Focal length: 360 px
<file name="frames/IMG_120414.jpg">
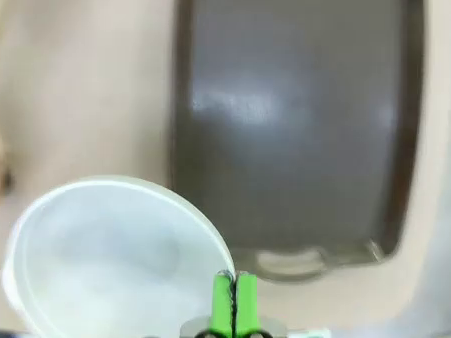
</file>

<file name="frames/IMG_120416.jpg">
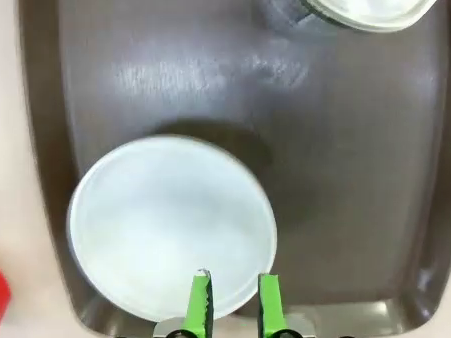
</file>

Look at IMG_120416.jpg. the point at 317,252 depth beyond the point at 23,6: 78 millimeters
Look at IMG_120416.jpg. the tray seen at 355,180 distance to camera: 236 millimeters
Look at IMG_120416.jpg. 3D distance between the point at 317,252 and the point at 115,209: 146 millimeters
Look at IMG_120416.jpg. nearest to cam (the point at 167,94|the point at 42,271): the point at 167,94
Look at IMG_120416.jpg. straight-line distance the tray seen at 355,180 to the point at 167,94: 136 millimeters
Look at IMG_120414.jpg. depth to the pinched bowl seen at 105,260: 171 millimeters
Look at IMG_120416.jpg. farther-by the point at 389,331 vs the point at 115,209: 52 millimeters
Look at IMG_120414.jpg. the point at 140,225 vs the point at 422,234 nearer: the point at 140,225
